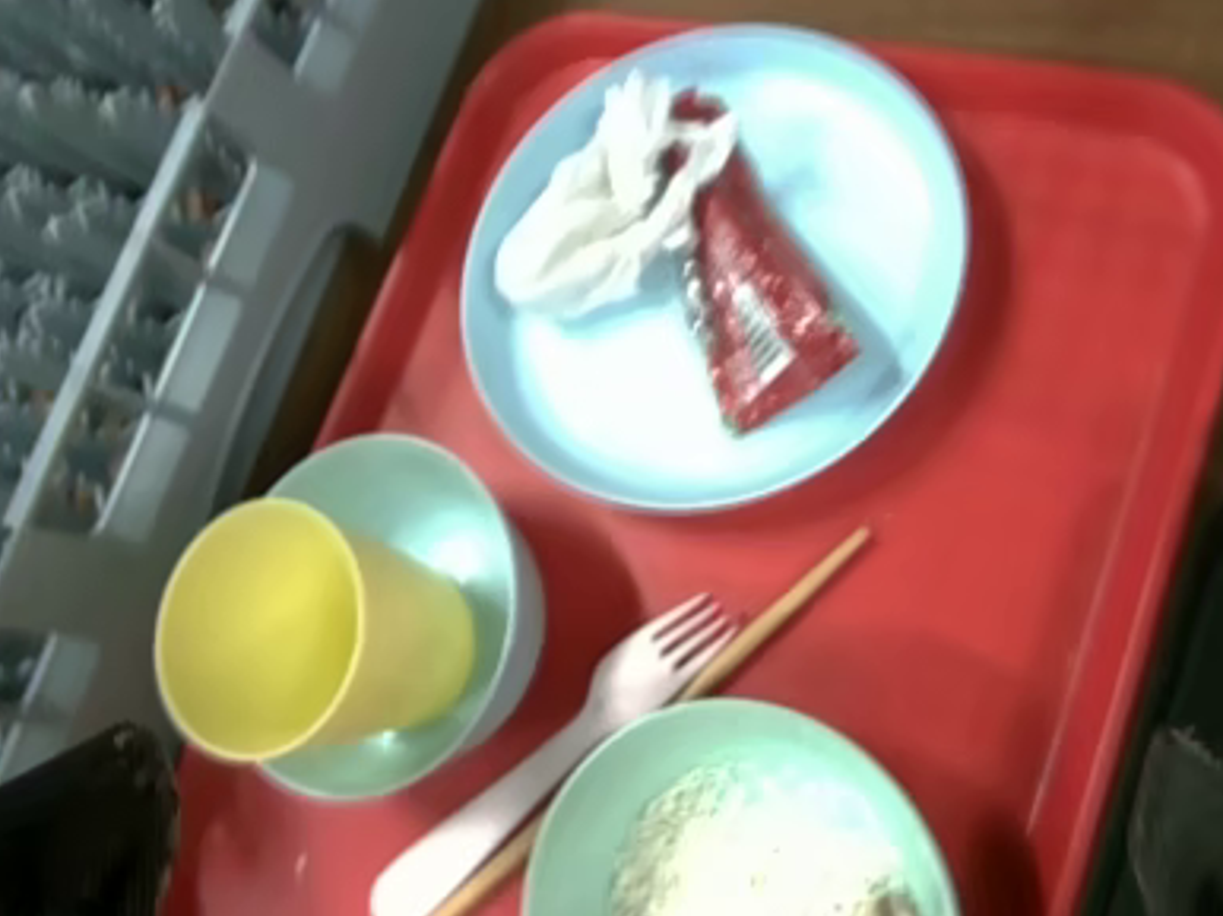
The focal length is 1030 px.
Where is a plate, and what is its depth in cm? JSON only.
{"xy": [594, 388], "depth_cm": 37.8}
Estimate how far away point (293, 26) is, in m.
0.393
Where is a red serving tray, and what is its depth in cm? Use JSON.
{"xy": [967, 651], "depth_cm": 31.1}
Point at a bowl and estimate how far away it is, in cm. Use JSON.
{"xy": [384, 483], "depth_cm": 36.5}
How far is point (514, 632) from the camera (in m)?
0.318
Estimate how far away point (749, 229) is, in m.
0.355
